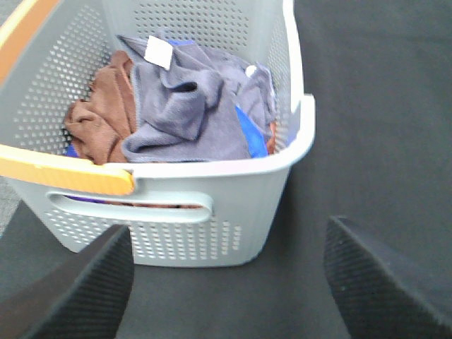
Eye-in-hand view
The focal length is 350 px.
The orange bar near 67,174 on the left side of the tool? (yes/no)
yes

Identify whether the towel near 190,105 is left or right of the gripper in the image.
left

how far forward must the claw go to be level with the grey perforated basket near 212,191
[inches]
approximately 4.7 in

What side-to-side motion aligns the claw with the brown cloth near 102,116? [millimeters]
142 mm to the left

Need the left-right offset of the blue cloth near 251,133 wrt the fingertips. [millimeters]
37 mm to the right

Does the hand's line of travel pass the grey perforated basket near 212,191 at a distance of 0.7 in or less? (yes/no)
no

